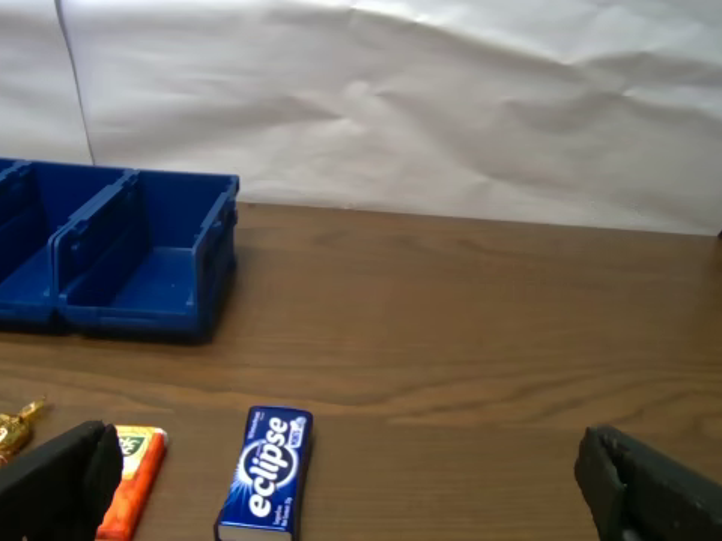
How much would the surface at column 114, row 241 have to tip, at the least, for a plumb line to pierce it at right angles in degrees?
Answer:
87 degrees.
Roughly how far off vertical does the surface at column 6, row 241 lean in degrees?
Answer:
2 degrees.
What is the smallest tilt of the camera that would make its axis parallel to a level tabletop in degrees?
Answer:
30 degrees.
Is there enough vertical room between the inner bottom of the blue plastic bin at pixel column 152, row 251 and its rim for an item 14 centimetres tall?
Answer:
No.
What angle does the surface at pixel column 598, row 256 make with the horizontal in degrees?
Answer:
0 degrees.
